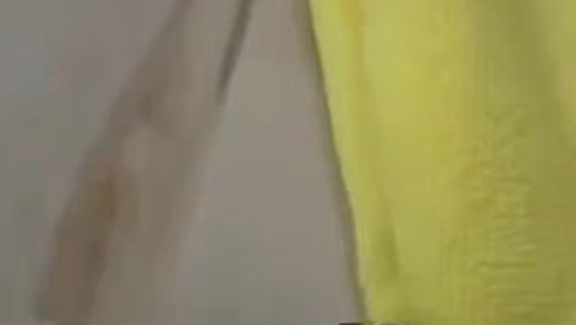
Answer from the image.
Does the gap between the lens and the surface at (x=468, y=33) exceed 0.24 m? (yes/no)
no

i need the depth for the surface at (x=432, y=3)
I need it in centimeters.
12.4 cm

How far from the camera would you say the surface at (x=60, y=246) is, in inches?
4.9 in

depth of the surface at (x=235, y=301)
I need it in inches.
4.8 in

